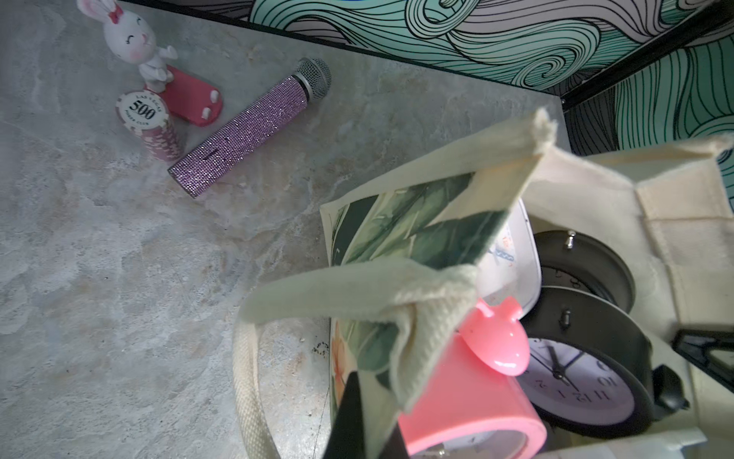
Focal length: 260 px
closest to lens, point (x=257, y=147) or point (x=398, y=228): point (x=398, y=228)
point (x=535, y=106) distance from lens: 579 millimeters
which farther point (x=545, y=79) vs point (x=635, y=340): point (x=545, y=79)
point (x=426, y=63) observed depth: 497 millimeters
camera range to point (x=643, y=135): 549 millimeters
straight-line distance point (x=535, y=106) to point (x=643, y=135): 226 millimeters
